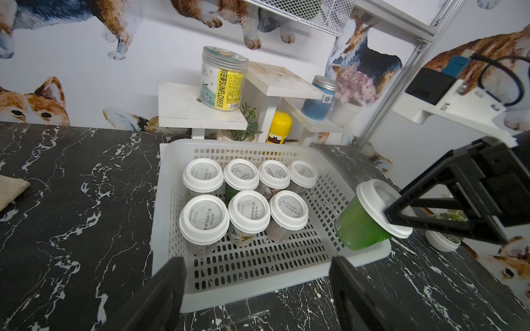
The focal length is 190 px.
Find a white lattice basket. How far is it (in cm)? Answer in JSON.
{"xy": [324, 14], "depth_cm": 37.6}
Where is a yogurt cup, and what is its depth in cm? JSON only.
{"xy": [203, 219], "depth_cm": 26.4}
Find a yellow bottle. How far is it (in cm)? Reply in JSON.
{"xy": [282, 121], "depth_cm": 48.0}
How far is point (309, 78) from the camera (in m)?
0.588
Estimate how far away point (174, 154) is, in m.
0.328
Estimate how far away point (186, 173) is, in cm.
31.8
